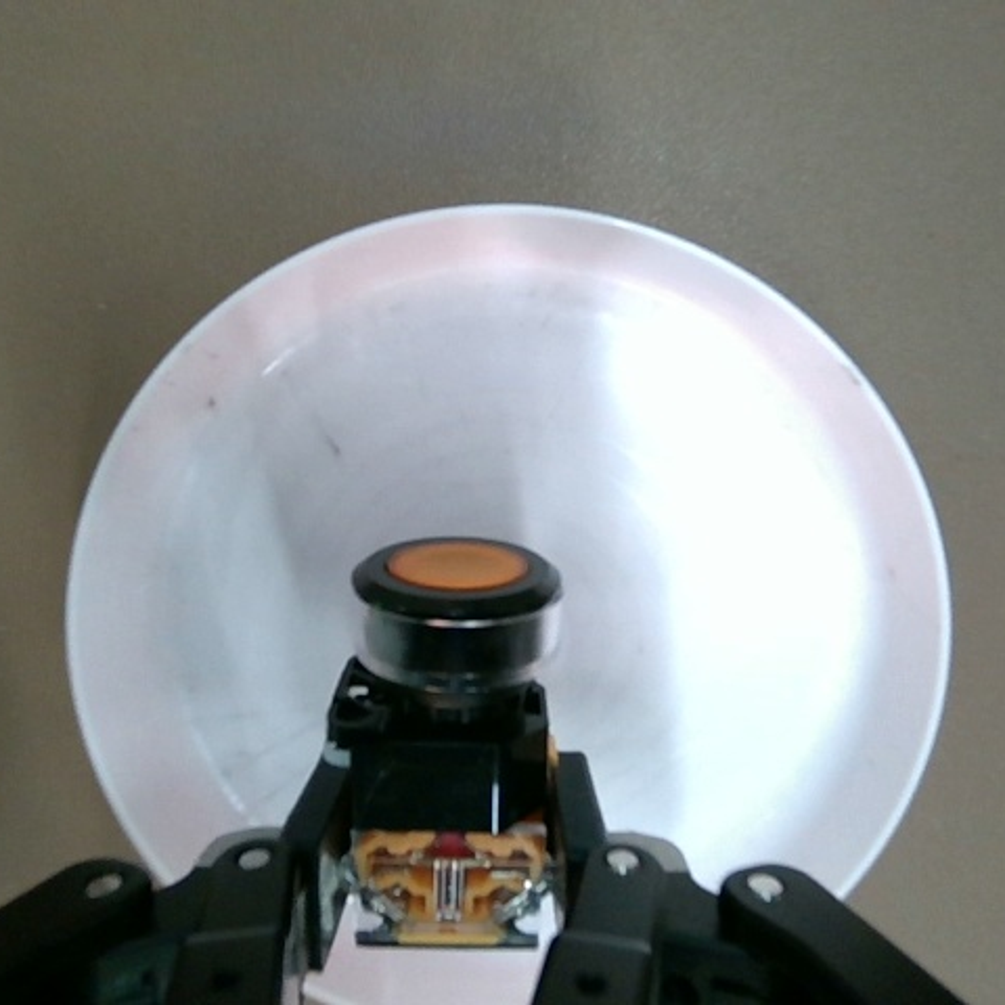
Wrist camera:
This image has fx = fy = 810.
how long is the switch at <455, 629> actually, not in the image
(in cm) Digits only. 7.1
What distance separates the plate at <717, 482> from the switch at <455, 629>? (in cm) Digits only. 7.2
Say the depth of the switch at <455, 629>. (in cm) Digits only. 13.0
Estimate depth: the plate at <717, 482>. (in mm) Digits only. 173
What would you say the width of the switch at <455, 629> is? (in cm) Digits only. 3.7
